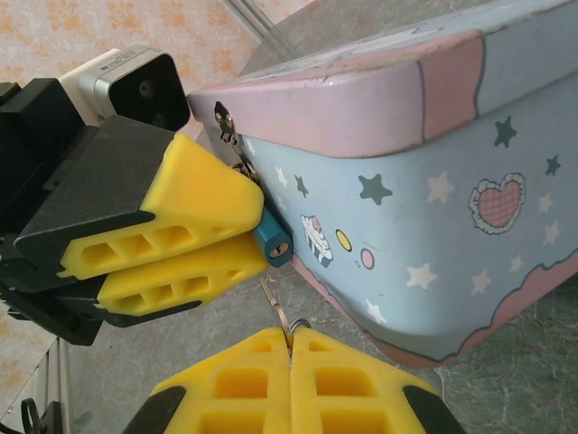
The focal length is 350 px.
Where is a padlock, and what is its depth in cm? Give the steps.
Pixel: (272, 239)
Opposite edges: (258, 245), (284, 229)
Size in the image = sqrt((284 - 258)^2 + (245 - 229)^2) = 31 px
True size ≈ 1.1 cm
Distance = focal length * true size / size in the image = 350 * 1.1 / 31 = 12.4 cm
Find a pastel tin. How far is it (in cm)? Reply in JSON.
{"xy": [433, 181], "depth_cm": 6.7}
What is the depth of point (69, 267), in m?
0.109
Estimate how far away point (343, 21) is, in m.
0.461
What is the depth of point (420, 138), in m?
0.062
